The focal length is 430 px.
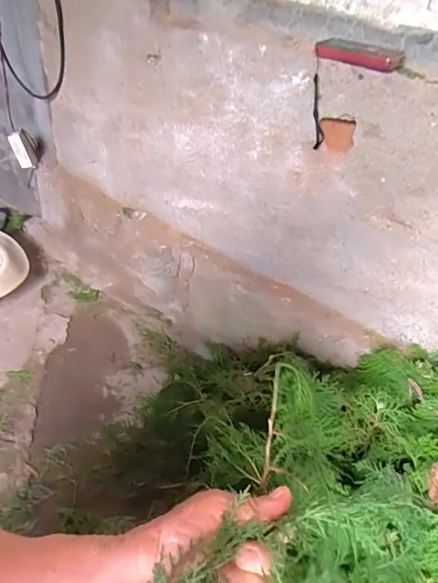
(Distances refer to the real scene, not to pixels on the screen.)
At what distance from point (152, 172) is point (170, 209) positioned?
9.3 centimetres

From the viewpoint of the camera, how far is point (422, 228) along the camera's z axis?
0.668 meters

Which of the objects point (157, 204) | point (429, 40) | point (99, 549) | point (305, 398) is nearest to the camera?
point (99, 549)

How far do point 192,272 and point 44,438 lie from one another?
470 millimetres

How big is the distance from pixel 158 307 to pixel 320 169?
1.852ft

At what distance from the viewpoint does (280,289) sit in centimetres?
87.3

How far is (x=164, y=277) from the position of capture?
104.6 cm

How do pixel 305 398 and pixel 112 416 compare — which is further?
pixel 112 416

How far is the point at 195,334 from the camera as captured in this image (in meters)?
1.050

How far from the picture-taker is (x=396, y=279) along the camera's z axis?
73.3cm

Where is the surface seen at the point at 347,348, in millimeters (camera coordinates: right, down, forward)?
(243, 108, 812)

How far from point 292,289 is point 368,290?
153 millimetres

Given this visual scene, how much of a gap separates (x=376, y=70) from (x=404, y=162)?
0.137 m

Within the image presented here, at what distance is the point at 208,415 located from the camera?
76.6 cm

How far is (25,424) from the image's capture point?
86.7cm

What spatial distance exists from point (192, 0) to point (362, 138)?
45.9 cm

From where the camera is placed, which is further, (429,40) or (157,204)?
(157,204)

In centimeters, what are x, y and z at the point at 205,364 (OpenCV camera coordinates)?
(-3.1, 17.0, 99.5)

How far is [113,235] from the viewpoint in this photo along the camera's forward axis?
112.0 cm

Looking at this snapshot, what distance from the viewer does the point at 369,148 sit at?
2.185ft

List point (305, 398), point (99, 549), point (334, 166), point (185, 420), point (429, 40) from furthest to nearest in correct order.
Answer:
point (185, 420) > point (334, 166) > point (429, 40) > point (305, 398) > point (99, 549)

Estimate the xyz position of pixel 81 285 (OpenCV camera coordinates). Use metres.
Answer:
(-0.395, -0.018, 1.230)

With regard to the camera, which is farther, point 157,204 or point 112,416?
point 157,204
